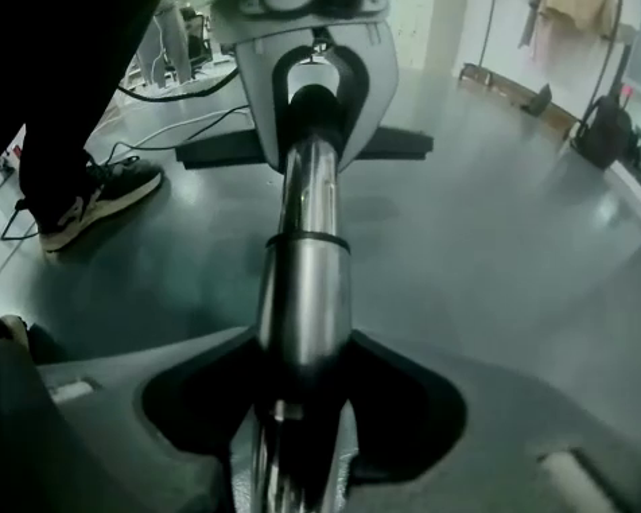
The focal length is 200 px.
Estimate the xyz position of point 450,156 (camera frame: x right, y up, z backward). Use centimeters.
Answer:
(29.6, 21.3, -38.2)

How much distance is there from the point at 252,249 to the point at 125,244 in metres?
0.231

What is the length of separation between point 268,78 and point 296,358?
0.512 ft

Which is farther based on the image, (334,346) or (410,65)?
(410,65)

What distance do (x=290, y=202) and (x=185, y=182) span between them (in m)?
0.350

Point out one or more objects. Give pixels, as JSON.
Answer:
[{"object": "thin dark ring", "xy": [305, 236]}, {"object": "dark sneaker", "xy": [93, 198]}]

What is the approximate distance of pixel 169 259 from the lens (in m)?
0.242

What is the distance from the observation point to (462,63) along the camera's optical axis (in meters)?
1.304

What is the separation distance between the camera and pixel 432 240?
26.2 centimetres

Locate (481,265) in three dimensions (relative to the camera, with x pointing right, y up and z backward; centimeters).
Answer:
(21.7, -1.9, -24.0)

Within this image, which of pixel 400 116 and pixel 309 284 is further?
pixel 400 116

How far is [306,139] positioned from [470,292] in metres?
0.251

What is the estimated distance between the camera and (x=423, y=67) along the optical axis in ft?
4.775

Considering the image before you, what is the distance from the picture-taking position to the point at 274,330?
86 mm

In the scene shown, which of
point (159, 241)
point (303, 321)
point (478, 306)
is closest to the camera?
point (303, 321)

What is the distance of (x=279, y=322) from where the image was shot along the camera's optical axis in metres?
0.087

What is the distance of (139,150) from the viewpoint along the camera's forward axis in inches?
16.88

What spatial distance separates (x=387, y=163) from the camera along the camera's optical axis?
355 millimetres
